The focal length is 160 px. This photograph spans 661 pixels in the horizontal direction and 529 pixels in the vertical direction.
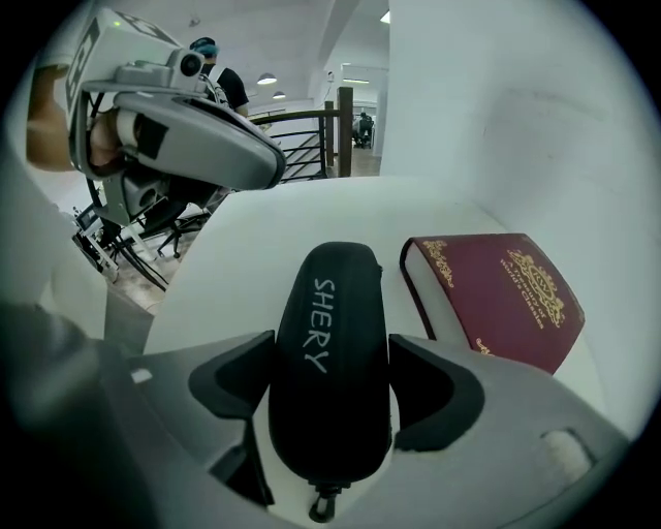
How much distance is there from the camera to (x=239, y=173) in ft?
0.211

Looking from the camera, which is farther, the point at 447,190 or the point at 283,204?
the point at 447,190

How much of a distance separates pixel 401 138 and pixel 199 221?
2.407m

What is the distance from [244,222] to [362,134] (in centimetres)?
534.7

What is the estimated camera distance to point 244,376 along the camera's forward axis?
6.5 cm

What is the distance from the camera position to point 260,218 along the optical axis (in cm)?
24.3

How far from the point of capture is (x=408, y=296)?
0.474 feet

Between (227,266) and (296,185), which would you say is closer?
(227,266)

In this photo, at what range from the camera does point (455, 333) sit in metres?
0.081

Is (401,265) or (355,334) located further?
(401,265)

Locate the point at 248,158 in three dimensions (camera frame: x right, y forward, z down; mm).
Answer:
(-40, 61, -48)

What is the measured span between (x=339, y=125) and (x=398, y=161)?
125.5cm

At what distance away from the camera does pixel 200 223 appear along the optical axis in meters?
1.715

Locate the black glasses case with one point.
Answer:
(331, 351)

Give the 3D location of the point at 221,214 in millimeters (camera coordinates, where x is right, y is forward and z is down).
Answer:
(-219, 264, -89)

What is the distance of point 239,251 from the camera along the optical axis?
0.622 ft

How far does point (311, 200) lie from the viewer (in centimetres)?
27.8

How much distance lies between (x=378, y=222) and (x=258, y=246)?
175mm
